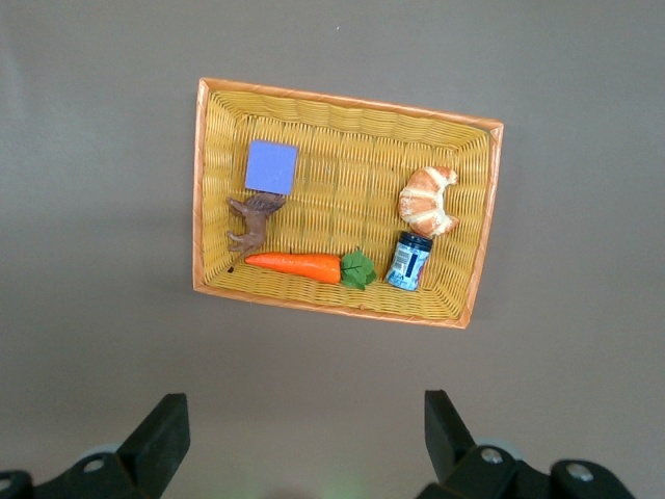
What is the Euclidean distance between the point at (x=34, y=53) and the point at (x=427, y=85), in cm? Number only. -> 54.7
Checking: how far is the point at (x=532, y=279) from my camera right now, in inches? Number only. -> 24.1
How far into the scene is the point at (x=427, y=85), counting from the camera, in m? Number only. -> 0.556
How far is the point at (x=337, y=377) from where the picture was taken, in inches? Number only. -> 25.5
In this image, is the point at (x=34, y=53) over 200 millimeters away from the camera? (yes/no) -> yes
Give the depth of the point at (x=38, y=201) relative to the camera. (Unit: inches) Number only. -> 23.4
